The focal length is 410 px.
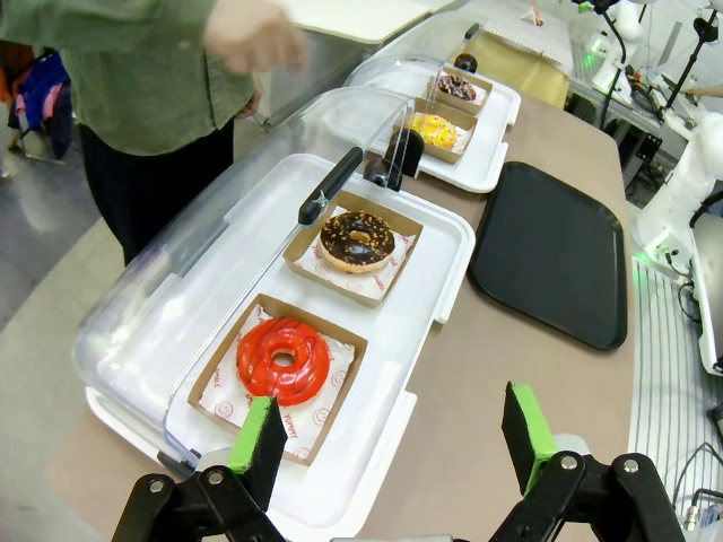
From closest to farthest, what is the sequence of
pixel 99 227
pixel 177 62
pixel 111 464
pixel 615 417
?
pixel 111 464, pixel 615 417, pixel 177 62, pixel 99 227

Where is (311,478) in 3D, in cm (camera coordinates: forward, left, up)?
(35.7, 4.8, -19.2)

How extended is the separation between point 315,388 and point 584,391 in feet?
1.120

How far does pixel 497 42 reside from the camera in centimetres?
141.3

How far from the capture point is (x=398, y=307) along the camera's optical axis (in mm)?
492

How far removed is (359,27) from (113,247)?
122.4 cm

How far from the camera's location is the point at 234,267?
1.582 ft

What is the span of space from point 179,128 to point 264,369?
0.463 metres

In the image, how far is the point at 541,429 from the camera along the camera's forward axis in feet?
0.346

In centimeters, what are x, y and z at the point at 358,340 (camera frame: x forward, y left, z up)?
(42.4, 0.3, -6.6)

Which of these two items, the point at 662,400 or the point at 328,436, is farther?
the point at 662,400

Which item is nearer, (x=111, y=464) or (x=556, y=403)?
(x=111, y=464)

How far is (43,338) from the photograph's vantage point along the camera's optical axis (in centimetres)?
115.2

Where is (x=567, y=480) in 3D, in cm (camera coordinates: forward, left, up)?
(8.1, -4.9, -4.8)

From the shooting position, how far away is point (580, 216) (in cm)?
66.7

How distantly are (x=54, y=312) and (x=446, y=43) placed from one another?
1522 mm

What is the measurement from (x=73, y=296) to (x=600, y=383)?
1.614 m

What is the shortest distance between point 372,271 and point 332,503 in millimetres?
274

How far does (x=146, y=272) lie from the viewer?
0.401 metres

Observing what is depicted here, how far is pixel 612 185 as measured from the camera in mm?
754

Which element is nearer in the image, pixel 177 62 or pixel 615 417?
pixel 615 417

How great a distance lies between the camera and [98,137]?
22.35 inches

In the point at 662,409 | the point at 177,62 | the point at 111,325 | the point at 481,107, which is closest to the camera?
the point at 111,325
